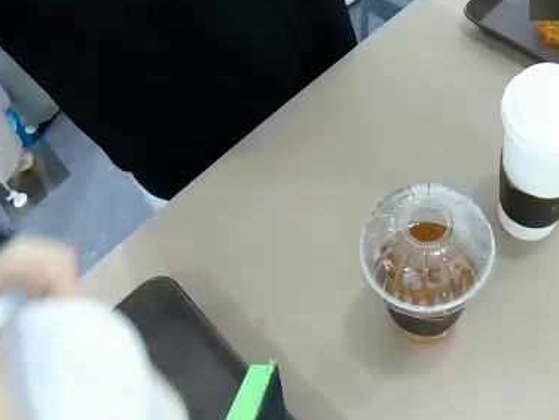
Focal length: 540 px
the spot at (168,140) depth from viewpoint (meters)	0.628
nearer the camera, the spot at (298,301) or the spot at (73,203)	spot at (298,301)
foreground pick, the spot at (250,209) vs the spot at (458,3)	spot at (250,209)
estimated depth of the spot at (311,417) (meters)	0.453
